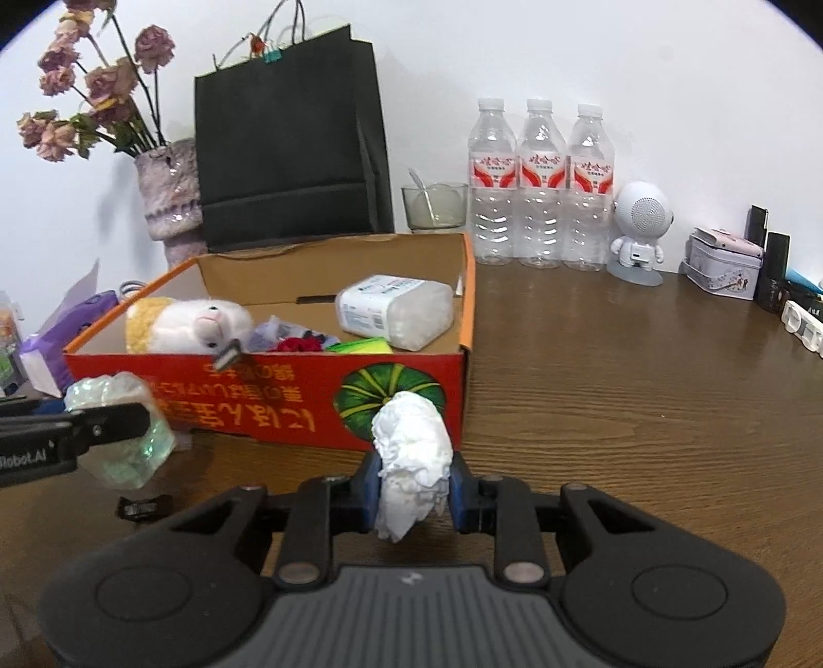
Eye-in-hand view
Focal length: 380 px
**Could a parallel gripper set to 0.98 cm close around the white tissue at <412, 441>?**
No

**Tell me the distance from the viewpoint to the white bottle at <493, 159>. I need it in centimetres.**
Roughly 40.2 cm

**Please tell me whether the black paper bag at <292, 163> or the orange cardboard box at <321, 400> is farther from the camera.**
The black paper bag

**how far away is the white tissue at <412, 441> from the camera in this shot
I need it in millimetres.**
Roughly 124 mm

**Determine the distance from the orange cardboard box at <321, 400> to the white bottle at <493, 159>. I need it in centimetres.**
Roughly 36.8 cm

